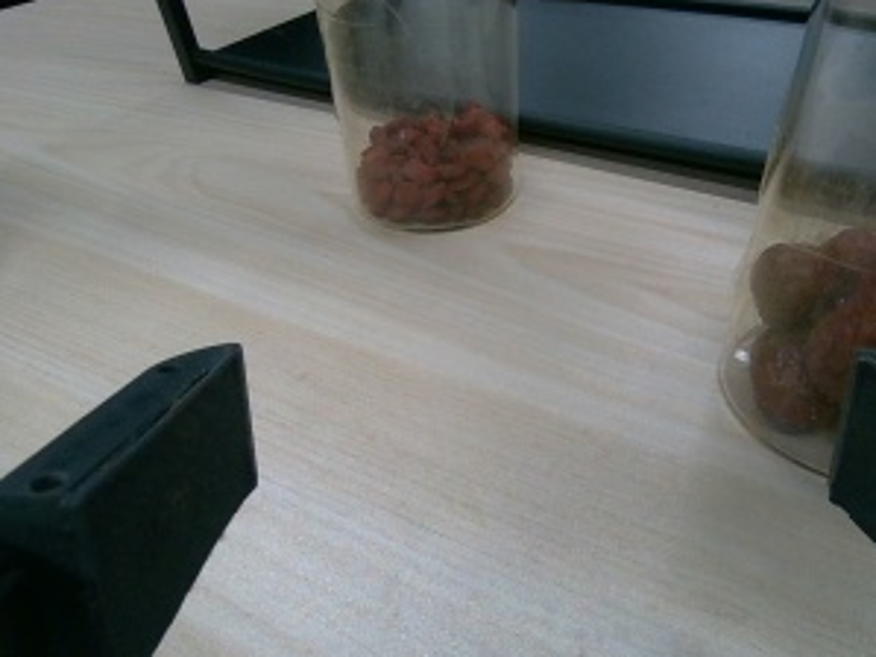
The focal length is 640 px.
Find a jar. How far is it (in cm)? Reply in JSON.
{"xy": [417, 30], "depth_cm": 19.3}
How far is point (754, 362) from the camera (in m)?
0.150
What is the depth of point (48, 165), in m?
0.292
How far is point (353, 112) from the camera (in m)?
0.217
